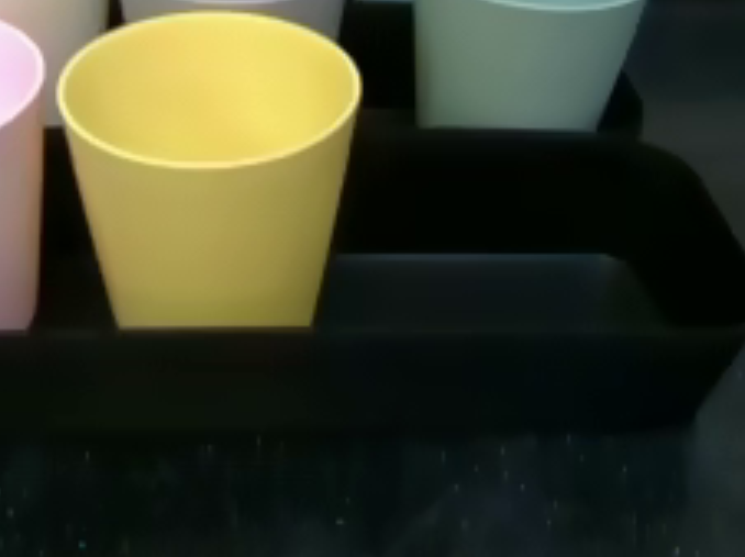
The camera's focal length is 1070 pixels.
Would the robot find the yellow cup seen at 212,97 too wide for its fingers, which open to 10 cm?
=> no
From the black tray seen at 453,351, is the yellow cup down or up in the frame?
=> up
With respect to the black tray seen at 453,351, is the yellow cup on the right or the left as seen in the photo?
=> left
